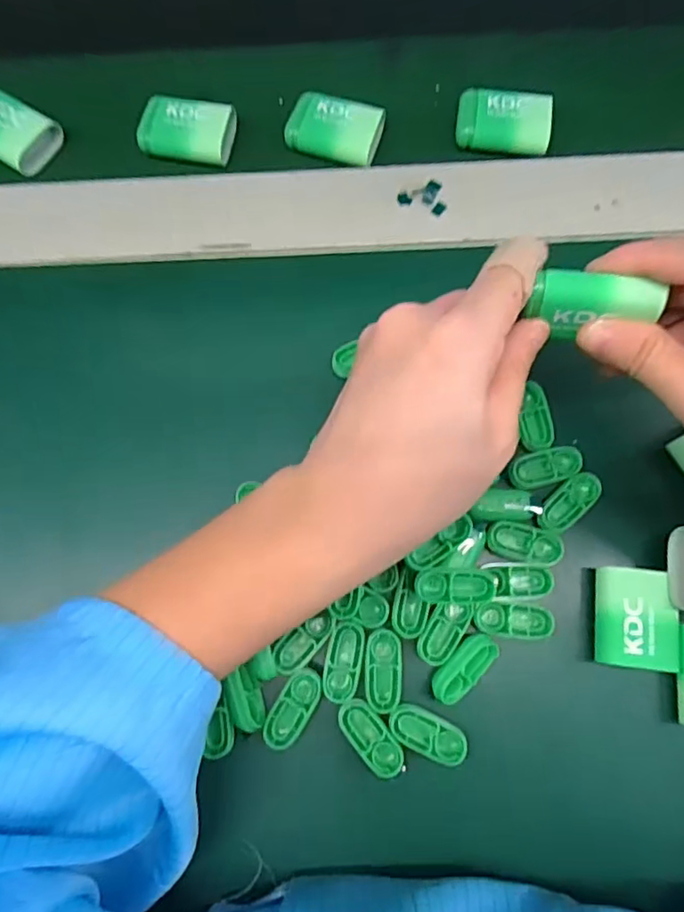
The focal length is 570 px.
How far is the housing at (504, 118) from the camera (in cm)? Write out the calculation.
Edge pixels: (456, 118), (552, 127)
Actual size: about 5.4 cm
Size in the image = sqrt((552 - 456)^2 + (127 - 118)^2) = 96 px
Distance = focal length * actual size / size in the image = 570 * 5.4 / 96 = 32.1 cm
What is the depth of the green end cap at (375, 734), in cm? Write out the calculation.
Edge pixels: (344, 703), (397, 777)
Actual size: about 3.9 cm
Size in the image = sqrt((397 - 344)^2 + (777 - 703)^2) = 91 px
Distance = focal length * actual size / size in the image = 570 * 3.9 / 91 = 24.4 cm
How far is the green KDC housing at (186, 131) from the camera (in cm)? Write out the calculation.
Edge pixels: (138, 124), (235, 137)
Actual size: about 5.6 cm
Size in the image = sqrt((235 - 138)^2 + (137 - 124)^2) = 98 px
Distance = focal length * actual size / size in the image = 570 * 5.6 / 98 = 32.6 cm
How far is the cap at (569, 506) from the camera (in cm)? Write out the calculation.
Edge pixels: (540, 527), (598, 478)
Actual size: about 3.5 cm
Size in the image = sqrt((598 - 540)^2 + (527 - 478)^2) = 76 px
Distance = focal length * actual size / size in the image = 570 * 3.5 / 76 = 26.2 cm
